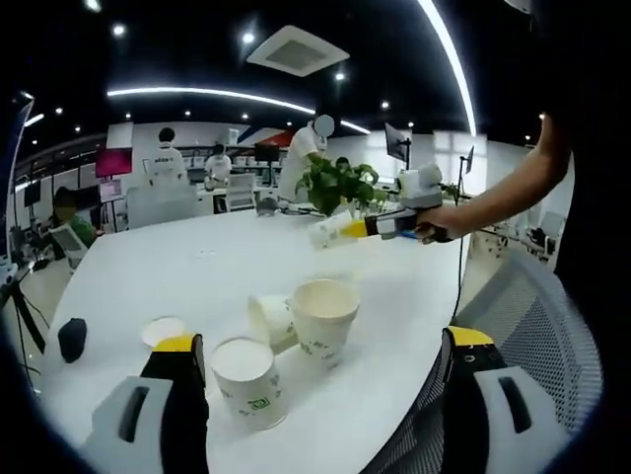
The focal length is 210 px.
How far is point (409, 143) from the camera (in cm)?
208.0
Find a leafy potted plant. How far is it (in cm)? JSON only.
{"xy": [331, 185], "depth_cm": 81.7}
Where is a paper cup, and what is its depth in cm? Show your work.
Location: (325, 236)
Edge pixels: (327, 219), (338, 245)
Size in pixels = √((338 - 327)² + (245 - 219)²) = 28 px
True size ≈ 5.4 cm
Depth = focal length × true size / size in pixels = 210 × 5.4 / 28 = 40.5 cm
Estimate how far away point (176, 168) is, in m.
1.828
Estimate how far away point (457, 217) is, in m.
0.297
